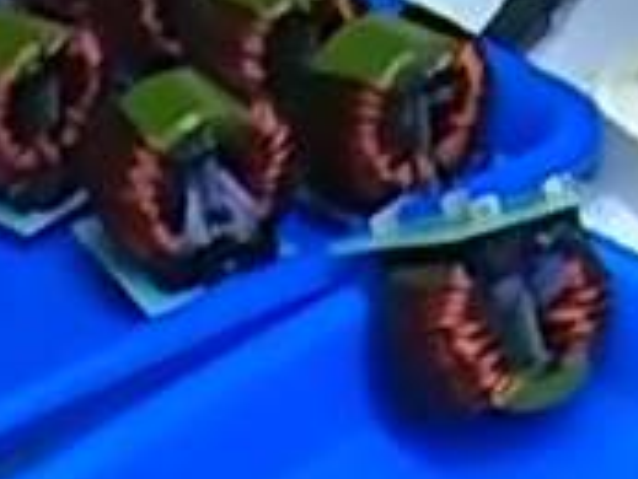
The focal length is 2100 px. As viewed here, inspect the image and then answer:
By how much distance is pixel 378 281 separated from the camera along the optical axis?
0.48 m

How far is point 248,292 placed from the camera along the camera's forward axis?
1.569 ft

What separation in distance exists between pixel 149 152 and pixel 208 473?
0.09m

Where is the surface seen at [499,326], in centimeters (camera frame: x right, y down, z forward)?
(3.9, 1.9, 45.8)

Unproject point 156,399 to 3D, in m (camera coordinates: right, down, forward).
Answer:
(-0.035, 0.034, 0.449)

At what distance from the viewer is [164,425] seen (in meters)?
0.45

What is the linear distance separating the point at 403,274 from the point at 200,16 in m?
0.12

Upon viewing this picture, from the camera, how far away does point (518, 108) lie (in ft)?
1.78

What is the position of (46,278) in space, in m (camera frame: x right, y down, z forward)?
(-0.071, 0.010, 0.548)

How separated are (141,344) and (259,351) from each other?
0.086 ft

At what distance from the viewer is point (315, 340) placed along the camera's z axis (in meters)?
0.47

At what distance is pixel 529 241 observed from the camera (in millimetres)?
458

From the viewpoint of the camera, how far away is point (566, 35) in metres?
0.64

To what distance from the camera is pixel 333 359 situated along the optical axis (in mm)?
474

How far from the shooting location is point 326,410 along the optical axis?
471 mm
